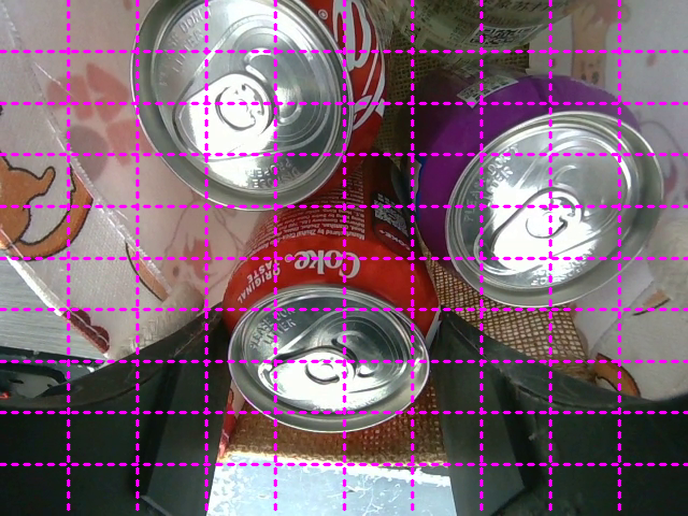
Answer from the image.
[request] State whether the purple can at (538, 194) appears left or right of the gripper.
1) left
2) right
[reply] 2
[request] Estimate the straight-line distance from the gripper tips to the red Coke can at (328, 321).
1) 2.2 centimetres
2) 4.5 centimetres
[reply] 2
